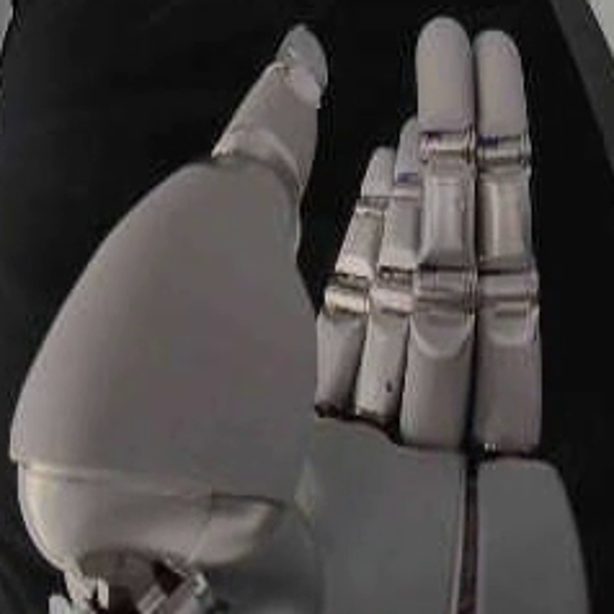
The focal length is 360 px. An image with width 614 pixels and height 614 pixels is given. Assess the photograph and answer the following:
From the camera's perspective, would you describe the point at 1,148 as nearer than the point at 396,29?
No

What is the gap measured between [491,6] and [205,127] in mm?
613

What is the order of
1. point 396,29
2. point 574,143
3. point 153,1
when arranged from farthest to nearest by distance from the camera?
point 153,1 > point 396,29 > point 574,143

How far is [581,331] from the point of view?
1.407ft

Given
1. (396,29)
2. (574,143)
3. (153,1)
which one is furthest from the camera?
(153,1)

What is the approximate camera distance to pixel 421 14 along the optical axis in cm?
54.6

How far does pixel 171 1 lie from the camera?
71.0 centimetres

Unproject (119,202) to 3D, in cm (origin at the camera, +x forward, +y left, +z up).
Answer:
(72.5, 43.9, 18.3)

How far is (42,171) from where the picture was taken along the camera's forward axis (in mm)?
808

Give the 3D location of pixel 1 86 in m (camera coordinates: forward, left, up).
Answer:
(0.918, 1.223, 0.637)

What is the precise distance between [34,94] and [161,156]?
0.670 m

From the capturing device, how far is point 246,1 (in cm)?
65.1

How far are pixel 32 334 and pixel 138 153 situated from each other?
52.8 cm

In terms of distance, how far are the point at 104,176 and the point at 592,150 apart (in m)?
1.015

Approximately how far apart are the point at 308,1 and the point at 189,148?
1.195ft

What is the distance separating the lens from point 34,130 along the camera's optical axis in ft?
2.729

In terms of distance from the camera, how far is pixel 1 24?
900mm

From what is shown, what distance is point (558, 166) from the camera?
44.0 cm

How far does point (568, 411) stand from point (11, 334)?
1.309 m

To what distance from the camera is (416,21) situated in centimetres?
55.0

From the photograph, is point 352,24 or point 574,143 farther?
point 352,24

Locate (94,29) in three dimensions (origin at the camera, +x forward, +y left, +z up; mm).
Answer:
(786, 656, 654)

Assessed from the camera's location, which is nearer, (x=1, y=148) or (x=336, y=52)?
(x=336, y=52)
